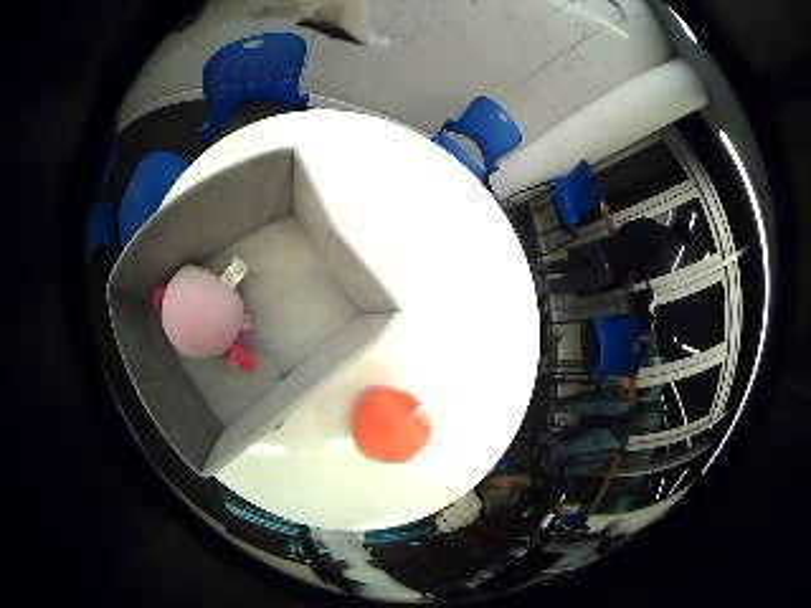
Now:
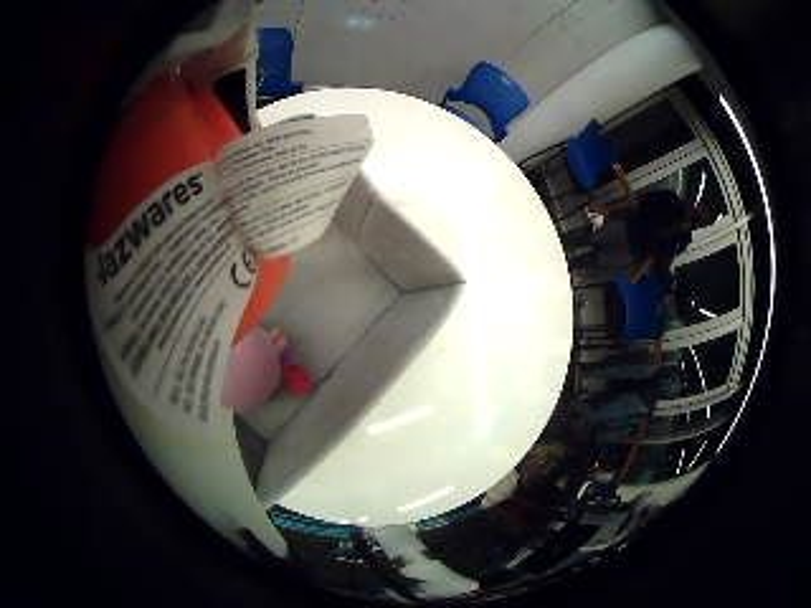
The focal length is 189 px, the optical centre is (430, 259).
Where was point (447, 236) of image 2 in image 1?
[412, 265]
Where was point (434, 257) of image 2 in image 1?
[377, 285]
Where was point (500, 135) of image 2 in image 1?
[490, 169]
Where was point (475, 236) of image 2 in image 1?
[440, 267]
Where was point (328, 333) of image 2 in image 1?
[289, 338]
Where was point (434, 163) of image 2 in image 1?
[412, 195]
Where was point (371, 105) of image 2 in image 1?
[363, 132]
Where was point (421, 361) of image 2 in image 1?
[372, 377]
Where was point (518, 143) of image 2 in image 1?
[506, 178]
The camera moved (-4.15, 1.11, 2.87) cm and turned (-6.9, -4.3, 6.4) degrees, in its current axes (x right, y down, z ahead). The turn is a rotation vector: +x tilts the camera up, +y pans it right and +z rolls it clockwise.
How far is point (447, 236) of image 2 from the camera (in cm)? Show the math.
In image 1: (412, 265)
Lens distortion: small
Corrected for the turn = (412, 265) rotated by (6.9, 4.3, -6.4) degrees = (426, 243)
Disparity in x = 426 − 447 = -21 px
Pixels from centre = 426 − 430 = -4 px
Depth = (focal length × move right − pixels from centre × move ahead) / disparity = (189 × (-4.15) − (-4) × 2.87) / (-21) = (-784.35 − (-11.48)) / (-21) = -772.87 / (-21) = 36.8 cm
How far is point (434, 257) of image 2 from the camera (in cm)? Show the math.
In image 1: (377, 285)
Lens distortion: small
Corrected for the turn = (377, 285) rotated by (6.9, 4.3, -6.4) degrees = (394, 267)
Disparity in x = 394 − 434 = -40 px
Pixels from centre = 394 − 430 = -36 px
Depth = (focal length × move right − pixels from centre × move ahead) / disparity = (189 × (-4.15) − (-36) × 2.87) / (-40) = (-784.35 − (-103.32)) / (-40) = -681.03 / (-40) = 17.0 cm
